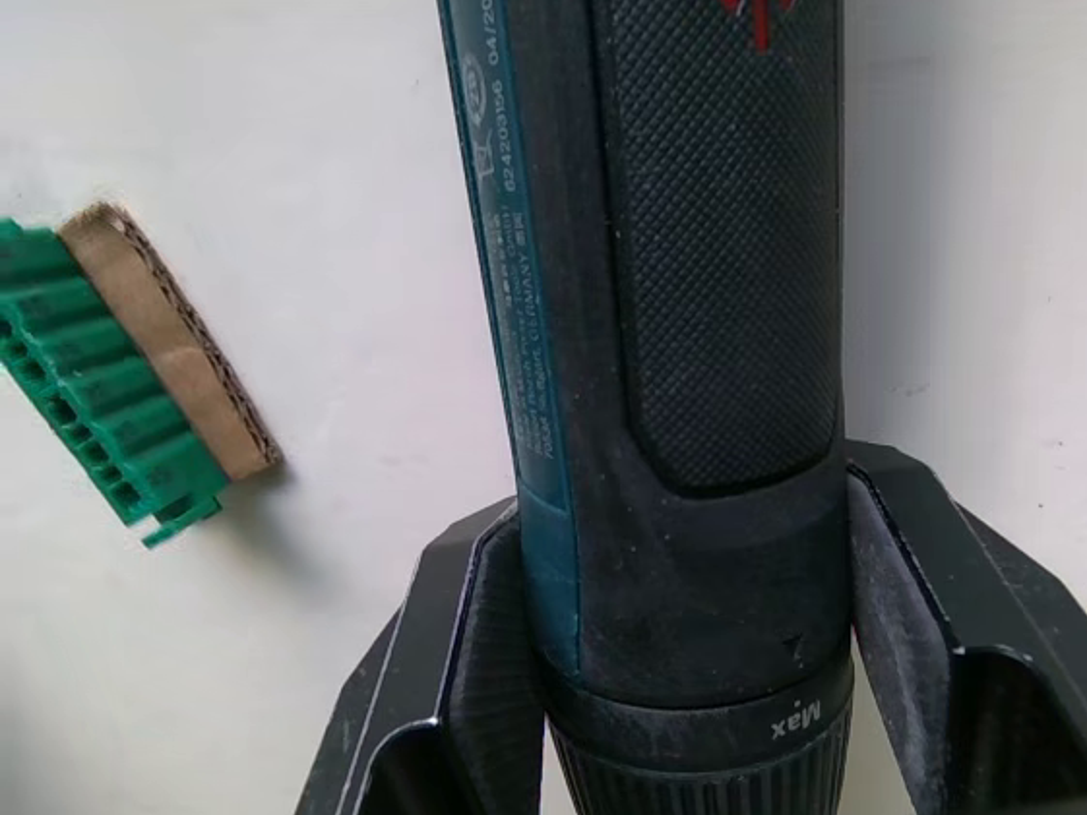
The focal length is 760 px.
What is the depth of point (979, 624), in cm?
6.2
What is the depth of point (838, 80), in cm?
7.0
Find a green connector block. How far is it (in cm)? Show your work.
Location: (66, 351)
Edge pixels: (41, 413), (134, 347)
Apparent span = √((134 - 41)² + (413 - 347)²) = 114 px
Real span ≈ 1.6 cm
Depth = focal length × real span / apparent span = 760 × 1.6 / 114 = 10.7 cm
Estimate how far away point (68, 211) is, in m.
0.11
